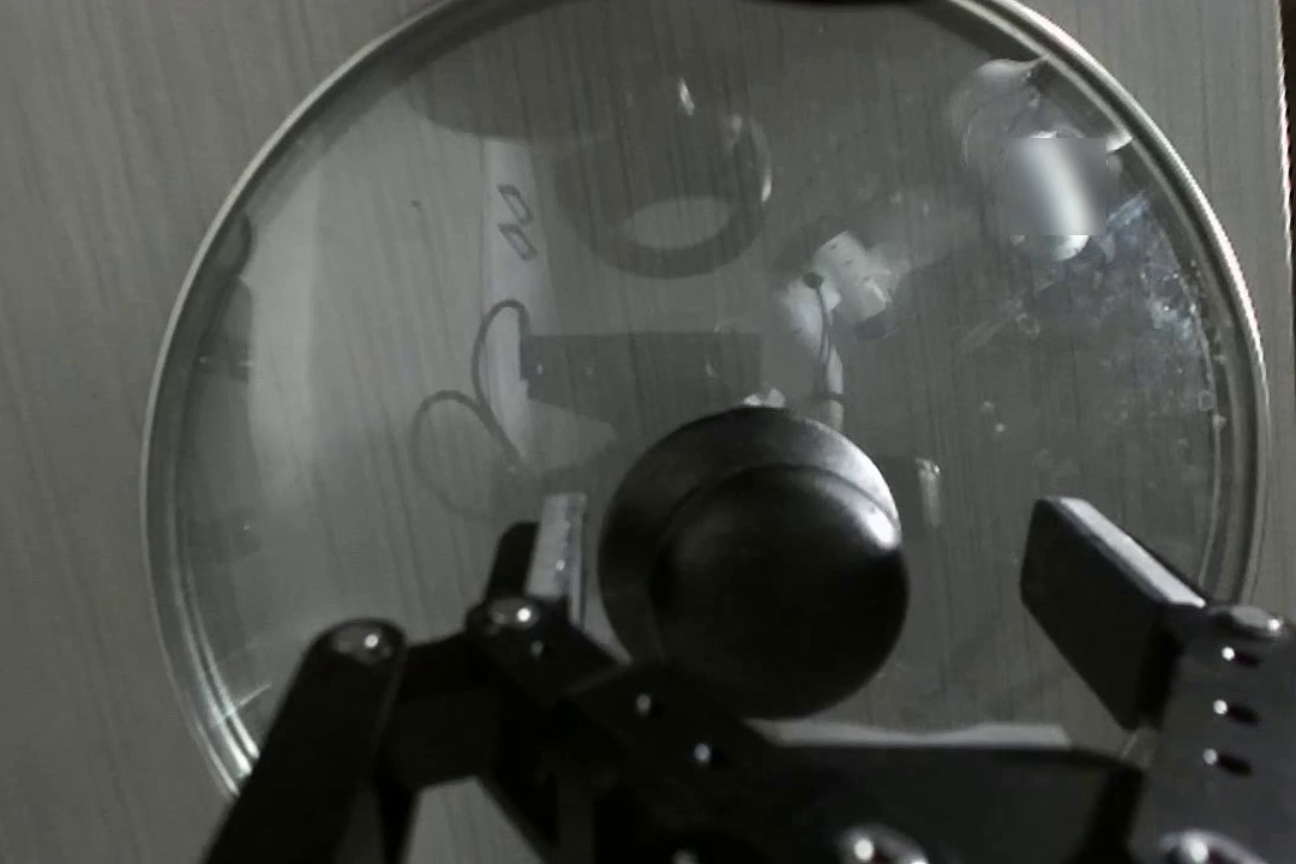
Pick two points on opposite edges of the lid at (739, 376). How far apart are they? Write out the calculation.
Actual size ~ 25.4 cm
Opposite edges: (155, 400), (1258, 355)
Size in pixels = sqrt((1258 - 155)**2 + (400 - 355)**2) = 1104 px
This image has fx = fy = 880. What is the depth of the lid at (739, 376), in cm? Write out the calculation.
Depth = focal length * actual size / size in pixels = 880 * 25.4 / 1104 = 20.2 cm
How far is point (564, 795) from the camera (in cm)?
10.4
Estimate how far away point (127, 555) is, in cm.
20.0
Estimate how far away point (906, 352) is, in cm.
20.5
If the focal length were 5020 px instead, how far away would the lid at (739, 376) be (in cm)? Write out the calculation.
Depth = focal length * actual size / size in pixels = 5020 * 25.4 / 1104 = 115.5 cm
